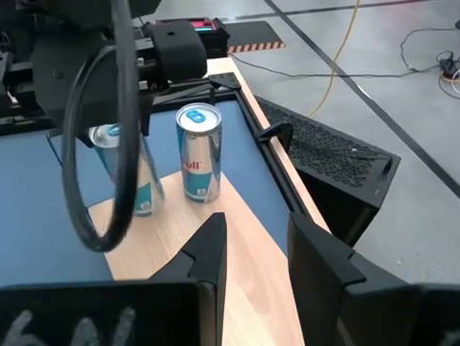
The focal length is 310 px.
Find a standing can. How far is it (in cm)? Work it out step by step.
Location: (198, 151)
Opposite edges: (180, 152), (220, 152)
Apparent size = 220 − 180 = 40 px
Actual size ≈ 4.8 cm
Depth = focal length × actual size / apparent size = 310 × 4.8 / 40 = 37.2 cm
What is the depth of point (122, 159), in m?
0.090
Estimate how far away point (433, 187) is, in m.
1.614
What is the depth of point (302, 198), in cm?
49.7
